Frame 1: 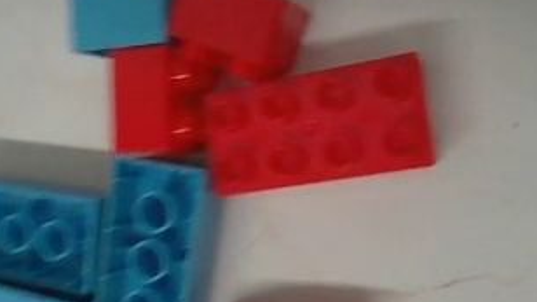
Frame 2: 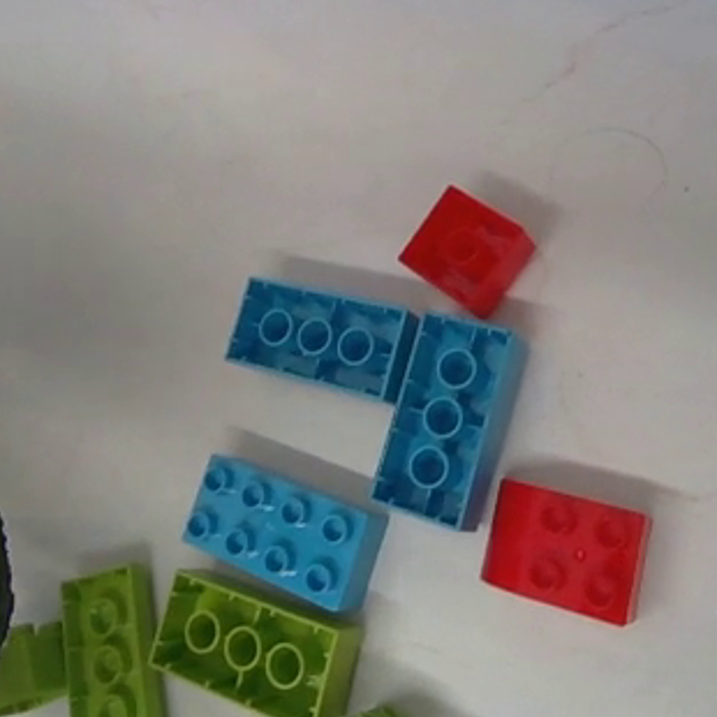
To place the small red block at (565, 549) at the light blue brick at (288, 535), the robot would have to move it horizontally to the left in the image.
